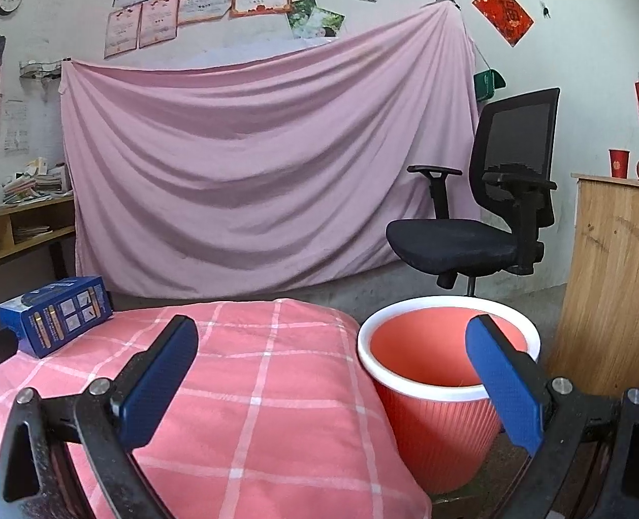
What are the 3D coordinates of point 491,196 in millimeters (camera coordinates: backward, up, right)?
(-1050, 229, 662)

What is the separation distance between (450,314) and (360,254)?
2.458 ft

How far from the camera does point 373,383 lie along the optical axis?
14.77 inches

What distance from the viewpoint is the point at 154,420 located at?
7.2 cm

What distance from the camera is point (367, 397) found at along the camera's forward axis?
0.315m

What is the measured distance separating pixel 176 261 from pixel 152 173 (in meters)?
0.376

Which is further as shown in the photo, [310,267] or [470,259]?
[310,267]

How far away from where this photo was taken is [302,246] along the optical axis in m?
1.243

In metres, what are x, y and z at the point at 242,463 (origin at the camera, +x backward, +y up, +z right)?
(-0.200, -0.160, -0.060)

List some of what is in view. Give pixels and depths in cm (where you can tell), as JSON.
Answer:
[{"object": "orange trash bin", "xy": [440, 395], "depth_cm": 31.1}, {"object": "black mesh office chair", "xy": [460, 240]}, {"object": "wooden counter", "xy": [623, 273]}]

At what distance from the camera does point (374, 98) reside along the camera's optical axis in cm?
112.4

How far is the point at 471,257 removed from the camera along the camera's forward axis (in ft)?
2.350

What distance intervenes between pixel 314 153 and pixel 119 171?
2.708 feet

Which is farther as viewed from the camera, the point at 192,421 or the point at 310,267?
the point at 310,267

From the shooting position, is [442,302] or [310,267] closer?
[442,302]

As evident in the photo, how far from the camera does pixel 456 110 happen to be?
44.76 inches

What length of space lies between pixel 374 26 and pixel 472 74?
1.613 ft

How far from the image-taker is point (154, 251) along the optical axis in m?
1.181
